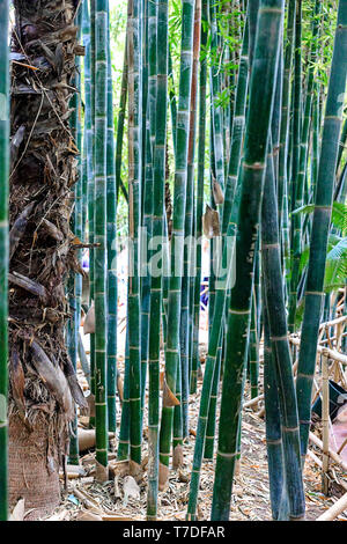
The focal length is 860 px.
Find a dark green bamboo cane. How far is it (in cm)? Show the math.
Pixel: (219, 300)
Endpoints: (191, 519), (246, 36)
Size in the image = sqrt((246 - 191)^2 + (519 - 36)^2) = 486 px
Actual size: about 230.0 cm
Depth = focal length * actual size / size in the image = 860 * 230.0 / 486 = 407.0 cm
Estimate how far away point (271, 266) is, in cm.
344.4
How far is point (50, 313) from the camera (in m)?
4.00
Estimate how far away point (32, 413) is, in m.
3.97
